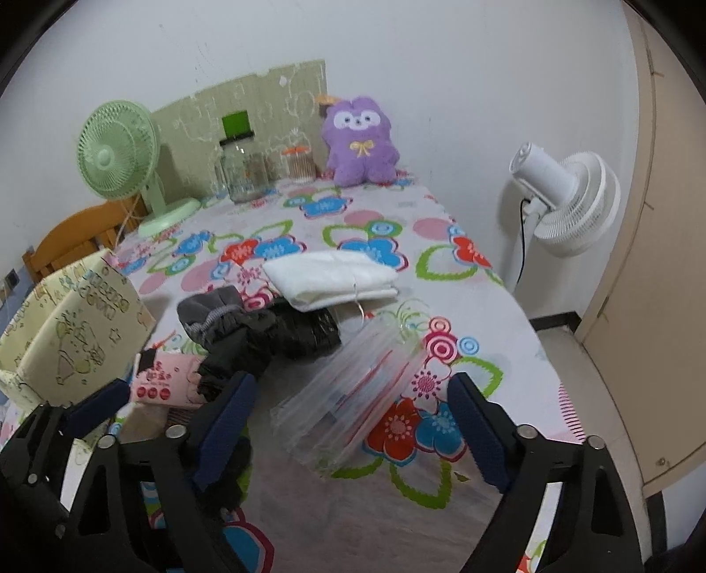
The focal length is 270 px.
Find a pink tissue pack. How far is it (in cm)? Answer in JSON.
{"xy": [163, 381], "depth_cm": 15.1}
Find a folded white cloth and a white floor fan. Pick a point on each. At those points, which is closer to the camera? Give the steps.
Folded white cloth: pixel (331, 278), depth ≈ 17.8 cm
White floor fan: pixel (569, 199), depth ≈ 42.2 cm
Depths: 17.8 < 42.2
Closer: folded white cloth
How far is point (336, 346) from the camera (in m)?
0.194
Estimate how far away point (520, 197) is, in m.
0.633
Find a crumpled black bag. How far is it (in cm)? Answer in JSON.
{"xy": [283, 337], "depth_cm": 15.9}
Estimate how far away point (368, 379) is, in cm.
15.1
